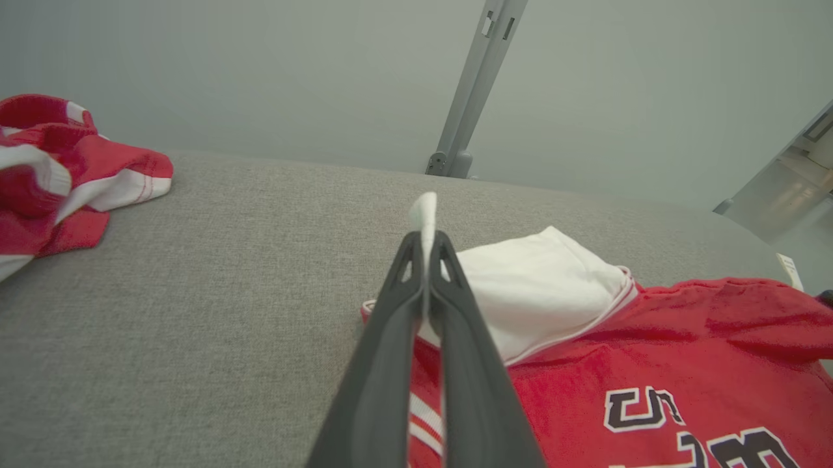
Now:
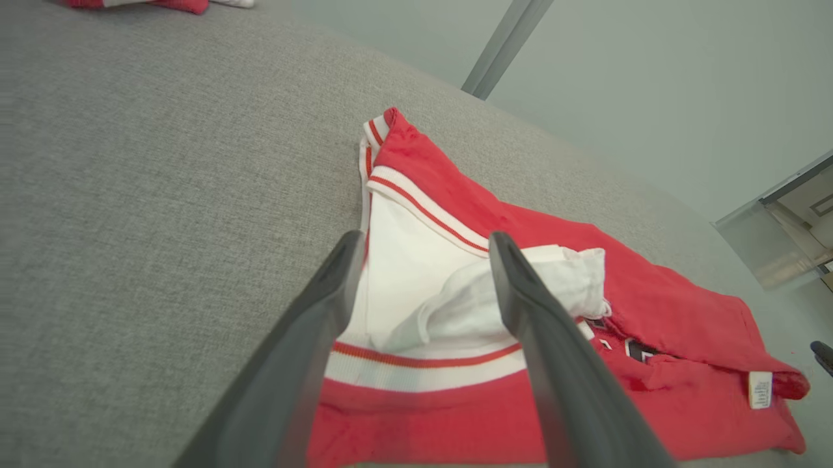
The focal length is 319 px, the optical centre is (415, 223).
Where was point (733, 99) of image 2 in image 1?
[724, 80]
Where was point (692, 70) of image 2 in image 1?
[676, 65]
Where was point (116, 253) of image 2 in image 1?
out of view
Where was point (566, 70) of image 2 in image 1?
[543, 100]
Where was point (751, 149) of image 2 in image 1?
[753, 122]
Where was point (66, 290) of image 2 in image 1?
out of view
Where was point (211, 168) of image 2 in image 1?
out of view
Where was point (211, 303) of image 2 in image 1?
out of view
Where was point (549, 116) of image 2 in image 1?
[537, 148]
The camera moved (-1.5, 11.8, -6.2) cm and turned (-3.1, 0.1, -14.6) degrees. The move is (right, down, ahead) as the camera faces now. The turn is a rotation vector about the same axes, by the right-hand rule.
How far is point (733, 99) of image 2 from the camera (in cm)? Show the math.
Same point in image 1: (724, 80)
Lens distortion: too large to triangulate
Depth ≈ 65.9 cm
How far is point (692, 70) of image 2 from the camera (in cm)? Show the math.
Same point in image 1: (676, 65)
Lens distortion: too large to triangulate
Depth ≈ 61.5 cm
